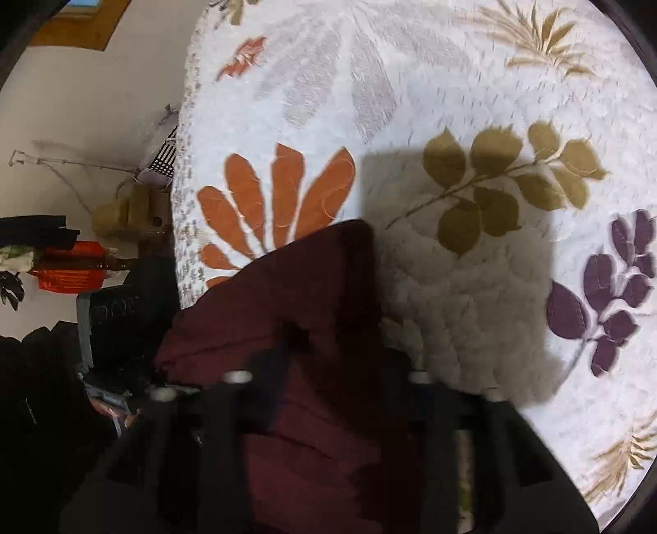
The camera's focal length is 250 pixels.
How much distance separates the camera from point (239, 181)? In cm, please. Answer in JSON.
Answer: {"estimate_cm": 17.1}
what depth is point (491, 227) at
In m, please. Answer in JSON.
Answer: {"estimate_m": 0.094}
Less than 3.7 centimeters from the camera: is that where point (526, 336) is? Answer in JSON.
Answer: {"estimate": false}
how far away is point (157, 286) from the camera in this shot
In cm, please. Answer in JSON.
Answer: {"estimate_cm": 25.5}
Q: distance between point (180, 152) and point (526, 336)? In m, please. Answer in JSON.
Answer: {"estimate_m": 0.343}
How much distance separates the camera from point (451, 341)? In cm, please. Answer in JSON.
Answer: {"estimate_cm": 10.4}
